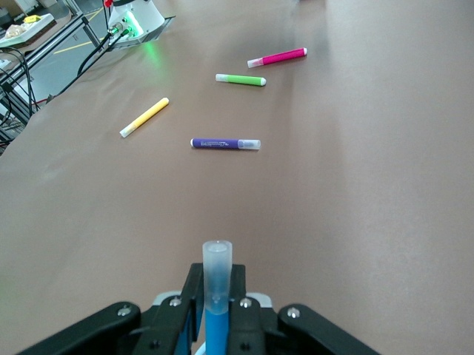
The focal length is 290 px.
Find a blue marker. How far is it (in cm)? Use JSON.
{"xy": [216, 285], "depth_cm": 15.0}
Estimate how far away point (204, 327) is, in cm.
28.8
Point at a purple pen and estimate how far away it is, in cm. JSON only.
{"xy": [224, 144], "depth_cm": 48.5}
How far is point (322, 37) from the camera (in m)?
0.64
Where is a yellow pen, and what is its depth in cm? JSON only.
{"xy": [144, 117], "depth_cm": 63.0}
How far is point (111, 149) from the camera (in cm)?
60.1
